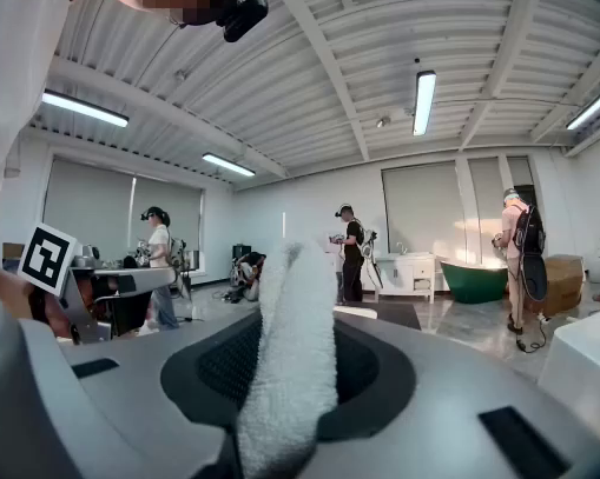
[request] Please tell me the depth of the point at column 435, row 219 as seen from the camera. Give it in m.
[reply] 3.03
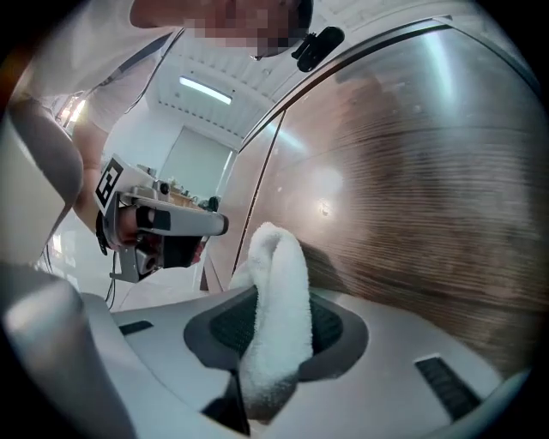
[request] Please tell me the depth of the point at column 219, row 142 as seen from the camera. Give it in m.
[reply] 3.56
